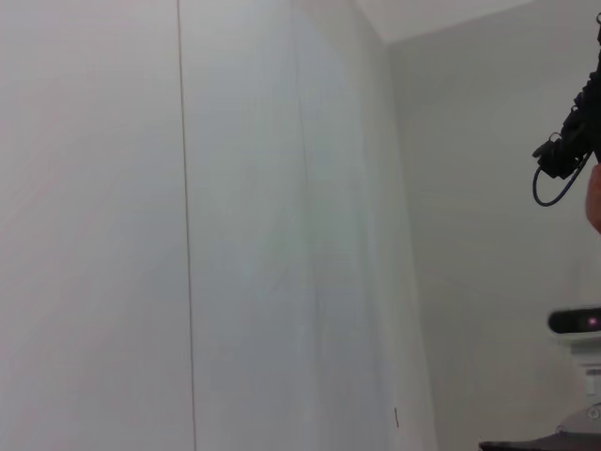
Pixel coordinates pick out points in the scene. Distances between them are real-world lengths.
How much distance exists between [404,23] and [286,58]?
37.62 inches

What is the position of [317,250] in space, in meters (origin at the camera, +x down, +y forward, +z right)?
(0.040, 1.036, 0.043)

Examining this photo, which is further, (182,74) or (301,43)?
(301,43)

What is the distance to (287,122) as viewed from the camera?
101.7 cm

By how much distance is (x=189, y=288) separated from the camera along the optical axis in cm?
66.8

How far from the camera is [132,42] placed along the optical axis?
2.168 feet

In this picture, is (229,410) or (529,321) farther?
(529,321)

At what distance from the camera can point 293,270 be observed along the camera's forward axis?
0.93 metres

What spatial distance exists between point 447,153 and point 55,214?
4.649 feet

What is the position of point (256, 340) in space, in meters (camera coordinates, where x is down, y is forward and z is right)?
(0.155, 0.788, -0.052)

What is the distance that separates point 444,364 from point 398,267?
0.33 m

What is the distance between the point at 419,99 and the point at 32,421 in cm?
158.2

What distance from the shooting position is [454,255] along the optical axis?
167.2 centimetres

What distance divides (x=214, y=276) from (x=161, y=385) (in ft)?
0.54

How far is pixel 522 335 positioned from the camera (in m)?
1.57

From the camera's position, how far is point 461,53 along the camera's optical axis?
1.79m

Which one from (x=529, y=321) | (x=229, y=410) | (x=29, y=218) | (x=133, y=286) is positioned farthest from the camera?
(x=529, y=321)

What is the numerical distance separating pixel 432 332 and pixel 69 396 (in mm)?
1307

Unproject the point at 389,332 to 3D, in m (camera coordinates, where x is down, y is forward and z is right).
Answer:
(0.244, 1.346, 0.223)

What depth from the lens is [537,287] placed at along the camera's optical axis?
1.58m

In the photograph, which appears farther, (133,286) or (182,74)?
(182,74)

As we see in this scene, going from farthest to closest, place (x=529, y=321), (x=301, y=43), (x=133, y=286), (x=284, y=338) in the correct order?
(x=529, y=321), (x=301, y=43), (x=284, y=338), (x=133, y=286)

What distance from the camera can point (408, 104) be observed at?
1.82m
